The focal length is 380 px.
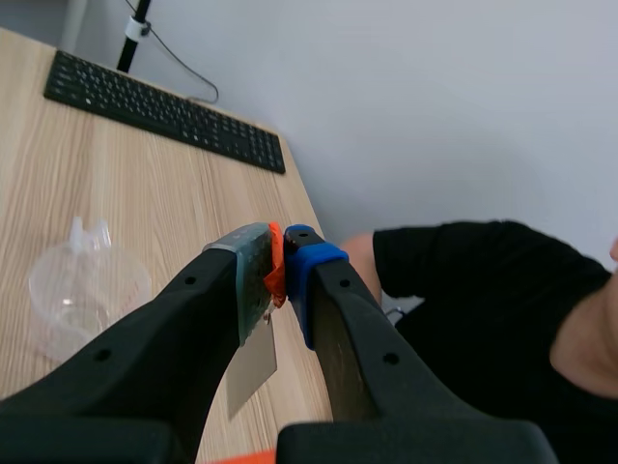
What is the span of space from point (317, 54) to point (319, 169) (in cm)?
24.8

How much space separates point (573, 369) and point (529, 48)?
1.735 feet

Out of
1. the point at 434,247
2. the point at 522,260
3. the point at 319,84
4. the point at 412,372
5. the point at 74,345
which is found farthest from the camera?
the point at 319,84

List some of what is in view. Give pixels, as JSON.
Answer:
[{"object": "plate", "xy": [253, 371]}]

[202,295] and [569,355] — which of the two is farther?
[569,355]

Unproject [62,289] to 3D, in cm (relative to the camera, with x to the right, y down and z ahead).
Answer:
(-25.5, 6.0, 37.7)

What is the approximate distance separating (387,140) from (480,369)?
48.5cm

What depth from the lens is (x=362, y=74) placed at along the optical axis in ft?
2.505

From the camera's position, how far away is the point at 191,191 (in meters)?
0.589

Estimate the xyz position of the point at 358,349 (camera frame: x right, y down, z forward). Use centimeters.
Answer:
(0.8, 2.1, 6.8)

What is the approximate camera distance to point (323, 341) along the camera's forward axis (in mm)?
94

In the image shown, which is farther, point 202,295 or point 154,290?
point 154,290

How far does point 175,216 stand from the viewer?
1.771 ft

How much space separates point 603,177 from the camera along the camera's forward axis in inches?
27.34

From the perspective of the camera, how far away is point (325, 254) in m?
0.102

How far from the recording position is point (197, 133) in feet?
2.203

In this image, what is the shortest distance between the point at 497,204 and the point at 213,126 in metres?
0.597

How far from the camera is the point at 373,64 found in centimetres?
74.8
